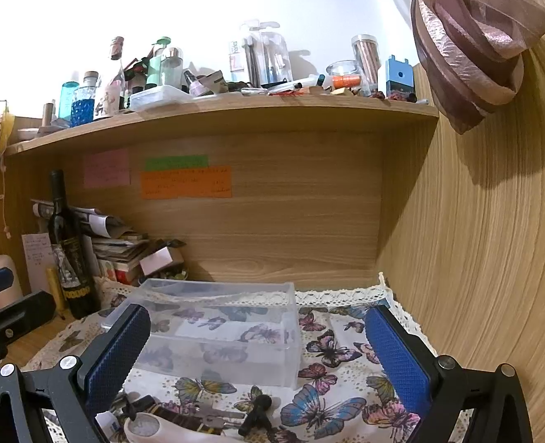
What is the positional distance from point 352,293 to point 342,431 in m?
0.304

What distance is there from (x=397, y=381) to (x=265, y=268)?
0.483m

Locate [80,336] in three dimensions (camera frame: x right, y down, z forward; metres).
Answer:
(-0.329, 0.194, 0.314)

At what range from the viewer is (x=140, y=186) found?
20.30 inches

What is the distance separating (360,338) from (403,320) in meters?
0.079

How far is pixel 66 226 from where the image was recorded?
0.353 metres

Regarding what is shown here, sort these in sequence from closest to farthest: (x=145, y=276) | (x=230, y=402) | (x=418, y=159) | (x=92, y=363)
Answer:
(x=92, y=363)
(x=230, y=402)
(x=418, y=159)
(x=145, y=276)

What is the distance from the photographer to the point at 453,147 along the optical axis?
25.2cm

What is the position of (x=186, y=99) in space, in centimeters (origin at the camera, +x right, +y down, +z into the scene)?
(-10.4, -15.3, 27.9)

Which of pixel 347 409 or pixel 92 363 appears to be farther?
pixel 347 409

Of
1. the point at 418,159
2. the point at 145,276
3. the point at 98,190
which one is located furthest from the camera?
the point at 98,190

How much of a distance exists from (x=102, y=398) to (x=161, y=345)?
240 millimetres

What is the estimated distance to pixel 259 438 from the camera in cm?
19.2

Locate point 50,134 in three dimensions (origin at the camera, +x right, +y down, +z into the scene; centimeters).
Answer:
(-35.3, -14.9, 27.8)

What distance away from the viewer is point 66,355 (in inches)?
10.03

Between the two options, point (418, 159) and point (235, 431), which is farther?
point (418, 159)

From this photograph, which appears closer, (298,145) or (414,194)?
(414,194)

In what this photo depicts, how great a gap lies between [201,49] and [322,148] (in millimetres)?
354

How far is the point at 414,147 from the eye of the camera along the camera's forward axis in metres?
0.354

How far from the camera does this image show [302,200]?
1.705 feet

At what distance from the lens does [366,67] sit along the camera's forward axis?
38.9 centimetres

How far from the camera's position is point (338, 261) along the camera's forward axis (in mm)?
543

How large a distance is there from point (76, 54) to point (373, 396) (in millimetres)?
1006
